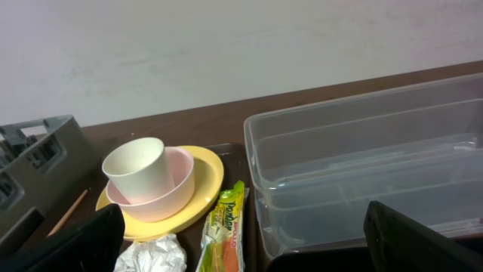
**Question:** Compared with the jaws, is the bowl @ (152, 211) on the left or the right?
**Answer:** Left.

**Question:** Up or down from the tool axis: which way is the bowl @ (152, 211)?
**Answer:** Down.

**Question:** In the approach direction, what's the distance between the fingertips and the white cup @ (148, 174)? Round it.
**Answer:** About 0.16 metres.

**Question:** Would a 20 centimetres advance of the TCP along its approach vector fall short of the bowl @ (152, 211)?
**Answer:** No.

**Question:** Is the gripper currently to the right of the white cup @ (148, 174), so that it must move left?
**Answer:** Yes.

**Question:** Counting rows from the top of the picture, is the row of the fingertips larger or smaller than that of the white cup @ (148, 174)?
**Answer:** Larger.

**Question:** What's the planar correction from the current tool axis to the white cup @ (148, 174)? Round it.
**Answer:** Left: 0.10 metres, down: 0.08 metres.

